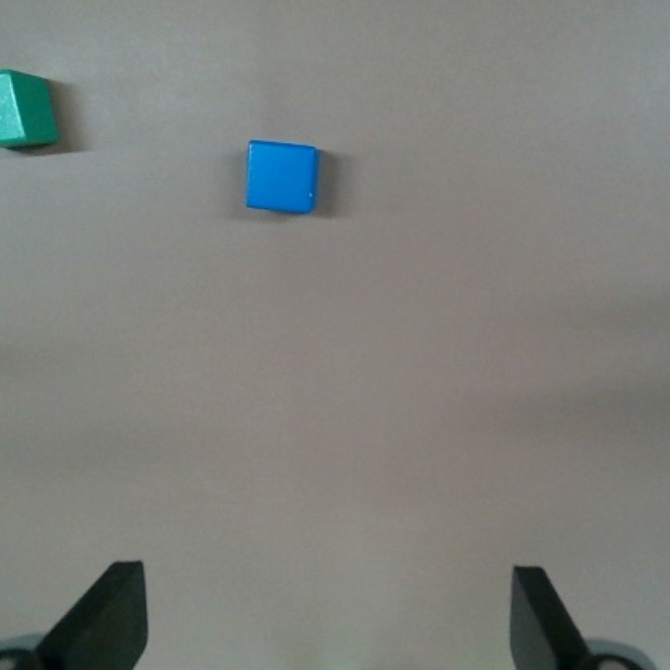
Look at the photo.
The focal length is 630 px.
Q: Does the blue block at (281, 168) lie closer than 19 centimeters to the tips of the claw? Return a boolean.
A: false
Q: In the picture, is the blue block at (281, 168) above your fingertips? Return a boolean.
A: true
